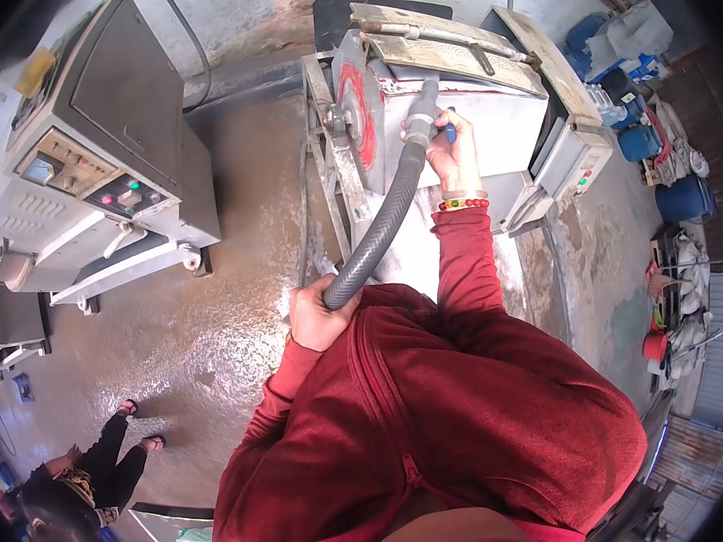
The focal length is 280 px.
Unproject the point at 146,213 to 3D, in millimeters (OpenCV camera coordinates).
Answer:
(-638, -175, 630)

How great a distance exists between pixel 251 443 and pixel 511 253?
160.2 cm

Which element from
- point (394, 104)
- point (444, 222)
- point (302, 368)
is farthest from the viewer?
point (394, 104)

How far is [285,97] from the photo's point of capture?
4.740ft

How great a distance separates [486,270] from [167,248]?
1.162 m

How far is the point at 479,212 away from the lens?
325mm

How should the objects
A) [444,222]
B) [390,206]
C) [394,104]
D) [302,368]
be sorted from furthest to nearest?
[394,104]
[444,222]
[302,368]
[390,206]

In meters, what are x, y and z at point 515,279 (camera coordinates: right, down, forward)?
(0.923, 0.045, 1.483)

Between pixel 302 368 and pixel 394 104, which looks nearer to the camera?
pixel 302 368

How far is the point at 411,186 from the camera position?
29.0 cm

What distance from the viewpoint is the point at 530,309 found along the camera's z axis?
4.821ft

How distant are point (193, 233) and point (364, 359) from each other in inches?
38.99

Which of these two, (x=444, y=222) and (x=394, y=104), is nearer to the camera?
(x=444, y=222)

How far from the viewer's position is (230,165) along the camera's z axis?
1.362m

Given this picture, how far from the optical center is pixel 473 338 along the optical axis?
29.7cm

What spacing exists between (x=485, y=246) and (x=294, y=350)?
0.268m

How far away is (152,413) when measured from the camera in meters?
1.166

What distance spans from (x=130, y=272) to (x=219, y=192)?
2.315 ft

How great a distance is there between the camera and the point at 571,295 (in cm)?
152.1

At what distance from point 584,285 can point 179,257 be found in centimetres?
242.7

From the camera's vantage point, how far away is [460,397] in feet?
0.596

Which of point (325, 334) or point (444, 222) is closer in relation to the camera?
point (325, 334)

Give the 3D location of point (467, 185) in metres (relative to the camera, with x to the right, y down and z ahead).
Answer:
(0.135, -0.108, 0.324)
